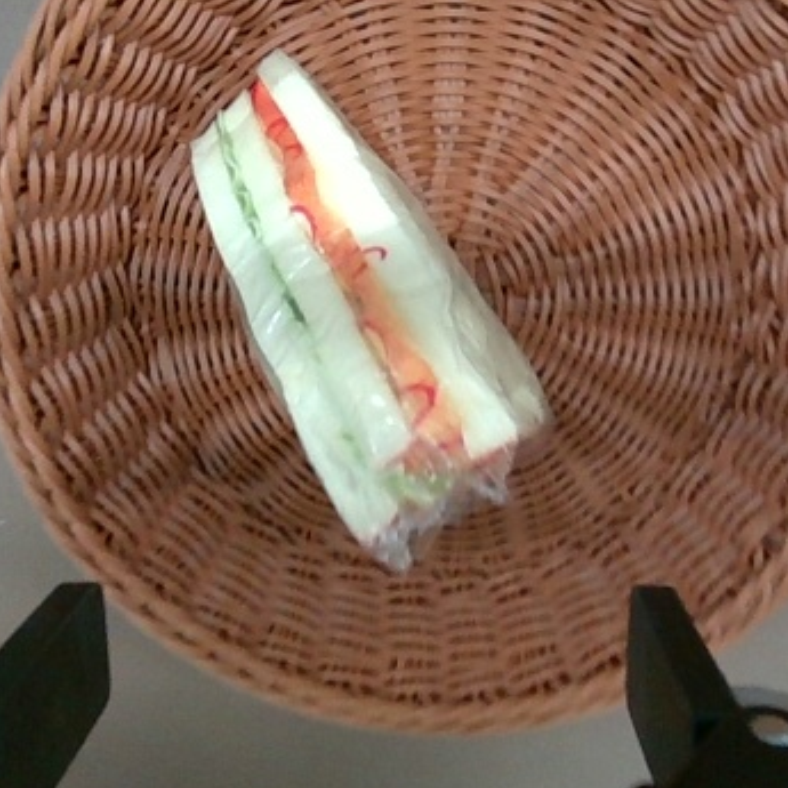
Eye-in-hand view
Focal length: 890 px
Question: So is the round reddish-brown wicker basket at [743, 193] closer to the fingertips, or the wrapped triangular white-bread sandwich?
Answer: wrapped triangular white-bread sandwich

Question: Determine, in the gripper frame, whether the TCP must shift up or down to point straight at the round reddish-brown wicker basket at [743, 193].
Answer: up

